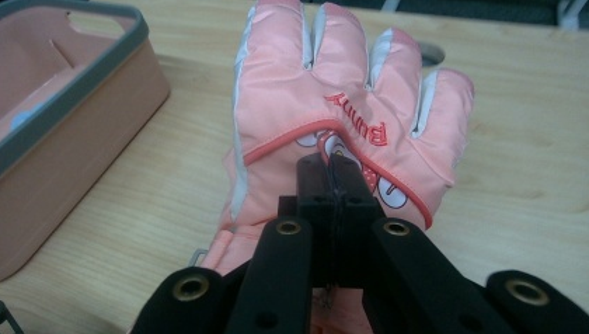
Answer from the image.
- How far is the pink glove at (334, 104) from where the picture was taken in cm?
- about 11.8 cm
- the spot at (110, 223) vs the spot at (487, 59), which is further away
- the spot at (487, 59)
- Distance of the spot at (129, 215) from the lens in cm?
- about 26.4 cm
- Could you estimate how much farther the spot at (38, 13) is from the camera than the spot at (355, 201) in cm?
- about 26.3 cm
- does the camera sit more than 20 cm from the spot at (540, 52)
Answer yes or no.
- yes
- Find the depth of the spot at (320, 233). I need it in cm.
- about 8.0 cm
